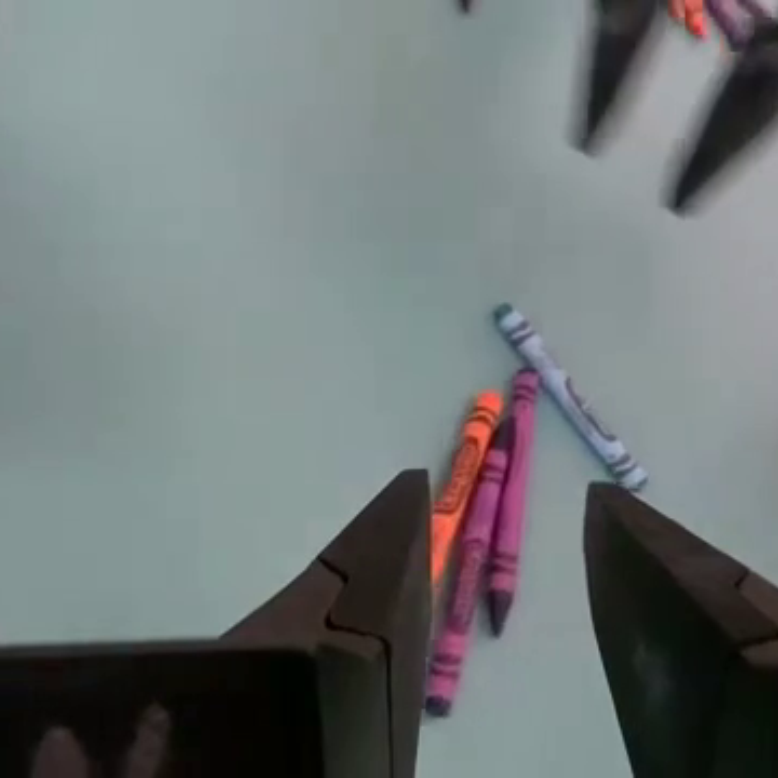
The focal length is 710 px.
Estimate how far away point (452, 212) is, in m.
0.27
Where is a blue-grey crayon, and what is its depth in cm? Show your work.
Pixel: (513, 325)
Endpoints: (498, 307), (639, 487)
Span in the image = sqrt((639 - 498)^2 + (487 - 307)^2) = 229 px
Actual span ≈ 8.3 cm
Depth = focal length * actual span / span in the image = 710 * 8.3 / 229 = 25.7 cm
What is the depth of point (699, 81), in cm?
41.5
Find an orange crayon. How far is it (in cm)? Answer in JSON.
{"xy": [483, 418], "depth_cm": 23.0}
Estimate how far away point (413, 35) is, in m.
0.30
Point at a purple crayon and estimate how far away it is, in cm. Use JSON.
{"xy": [450, 647], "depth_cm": 19.3}
